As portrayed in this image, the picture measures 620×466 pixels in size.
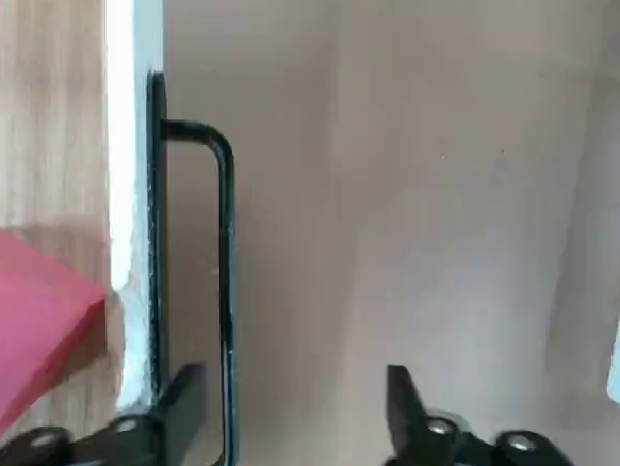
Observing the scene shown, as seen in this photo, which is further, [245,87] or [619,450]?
[619,450]

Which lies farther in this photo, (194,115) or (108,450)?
(194,115)

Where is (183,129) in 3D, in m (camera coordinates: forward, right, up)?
(0.169, -0.051, 0.042)

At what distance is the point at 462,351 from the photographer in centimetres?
35.2

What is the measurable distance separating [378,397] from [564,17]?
1.210 ft

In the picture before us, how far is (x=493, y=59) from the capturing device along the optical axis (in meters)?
0.354

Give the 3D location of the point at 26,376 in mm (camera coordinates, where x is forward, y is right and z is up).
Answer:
(117, -81, -41)

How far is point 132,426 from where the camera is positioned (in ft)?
0.334

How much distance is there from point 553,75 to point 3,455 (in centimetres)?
43.6

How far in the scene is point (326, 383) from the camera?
13.06 inches

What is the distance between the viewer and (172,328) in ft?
1.026

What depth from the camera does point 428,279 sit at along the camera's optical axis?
0.344 metres

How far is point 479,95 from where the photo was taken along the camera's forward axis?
1.157 ft

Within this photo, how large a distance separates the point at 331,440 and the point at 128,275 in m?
0.278

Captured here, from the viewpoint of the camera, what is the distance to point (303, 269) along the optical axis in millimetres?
327

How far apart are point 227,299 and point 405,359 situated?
0.199 m

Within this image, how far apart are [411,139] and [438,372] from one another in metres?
0.199

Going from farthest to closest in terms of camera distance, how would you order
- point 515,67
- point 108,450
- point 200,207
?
1. point 515,67
2. point 200,207
3. point 108,450

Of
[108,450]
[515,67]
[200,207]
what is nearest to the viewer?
[108,450]

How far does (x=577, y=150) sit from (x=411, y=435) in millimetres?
365

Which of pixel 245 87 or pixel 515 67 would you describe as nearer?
pixel 245 87

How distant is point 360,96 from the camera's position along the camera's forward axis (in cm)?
33.7

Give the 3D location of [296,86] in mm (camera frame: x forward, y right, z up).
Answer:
(330, -10, 115)
